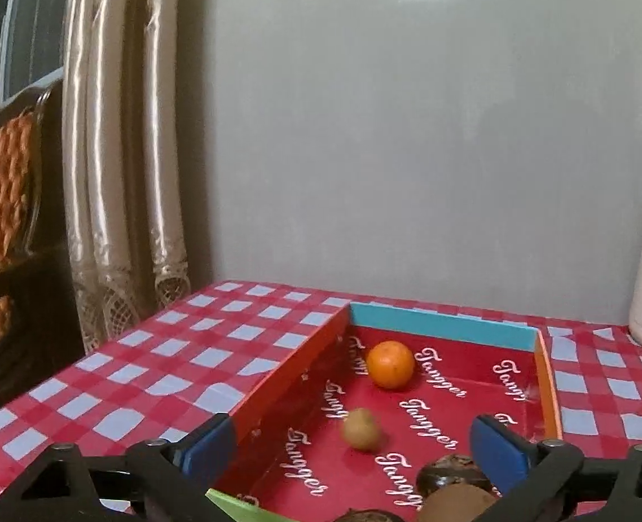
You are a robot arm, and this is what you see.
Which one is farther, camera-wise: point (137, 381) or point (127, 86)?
Point (127, 86).

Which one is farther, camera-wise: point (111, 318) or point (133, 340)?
Point (111, 318).

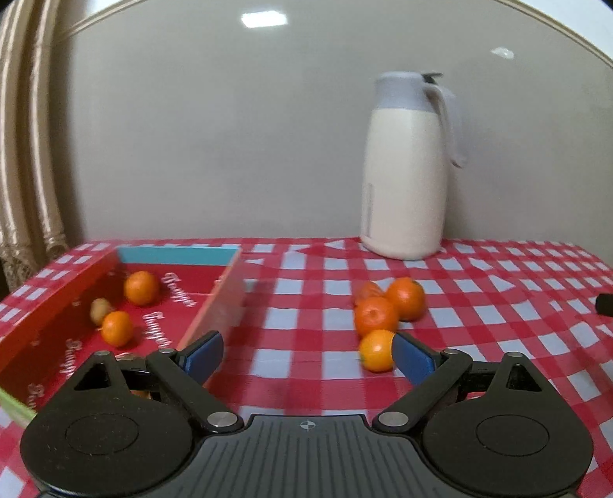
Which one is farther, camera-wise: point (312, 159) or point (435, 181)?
Point (312, 159).

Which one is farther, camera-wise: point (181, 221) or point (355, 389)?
Point (181, 221).

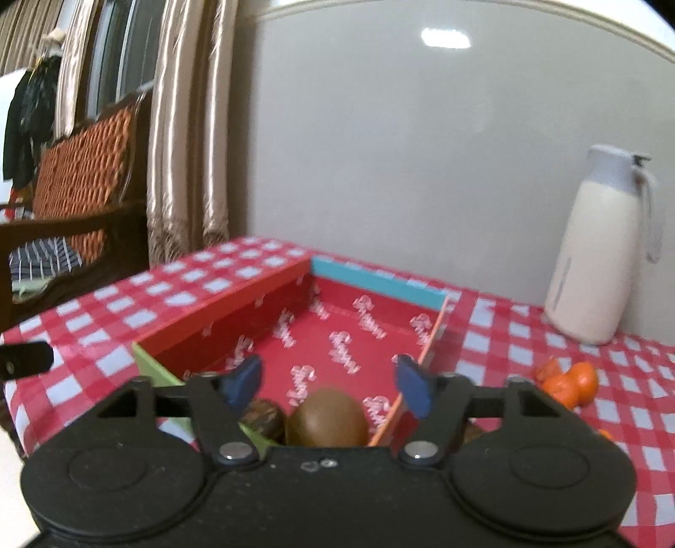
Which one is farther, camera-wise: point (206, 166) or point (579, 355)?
Point (206, 166).

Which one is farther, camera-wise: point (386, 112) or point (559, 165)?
Point (386, 112).

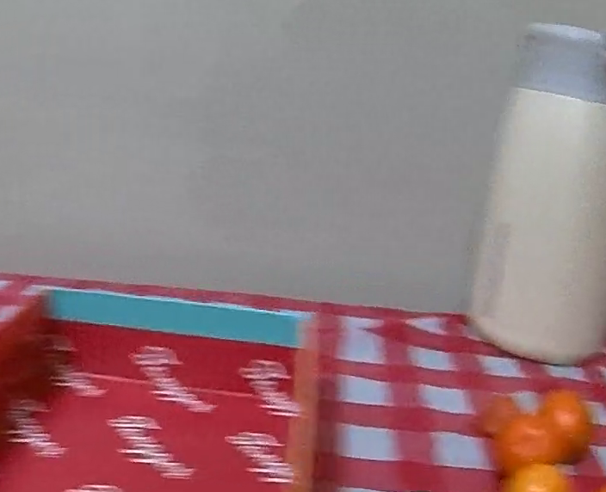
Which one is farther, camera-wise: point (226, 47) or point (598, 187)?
Point (226, 47).

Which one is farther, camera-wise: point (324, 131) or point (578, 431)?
Point (324, 131).

